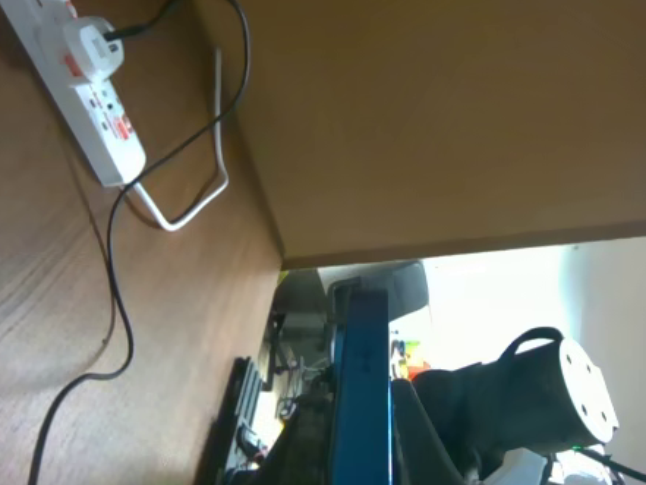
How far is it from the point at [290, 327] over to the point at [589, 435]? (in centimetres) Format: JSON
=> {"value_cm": 251.8}
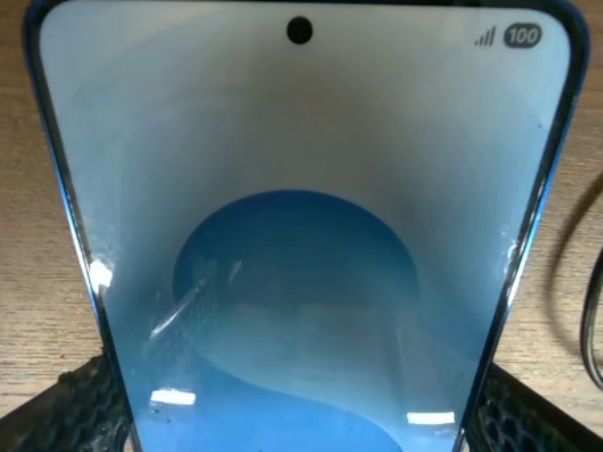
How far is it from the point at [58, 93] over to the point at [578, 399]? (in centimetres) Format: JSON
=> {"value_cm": 24.8}
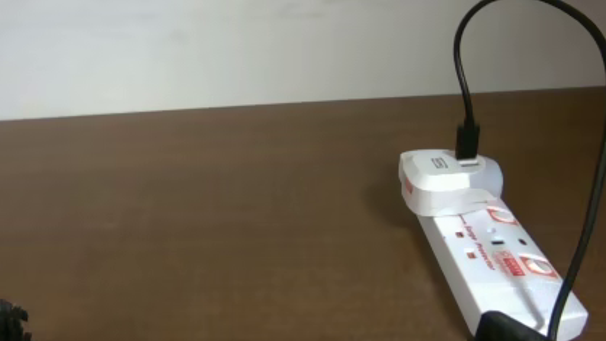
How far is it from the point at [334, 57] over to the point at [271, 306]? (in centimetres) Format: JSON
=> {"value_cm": 37.4}
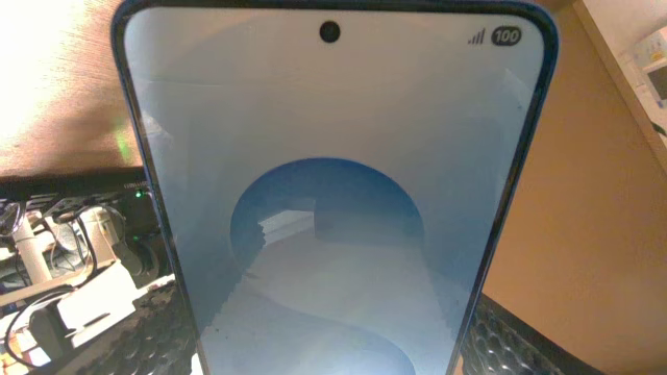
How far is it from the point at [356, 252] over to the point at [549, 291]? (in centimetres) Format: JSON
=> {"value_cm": 86.2}
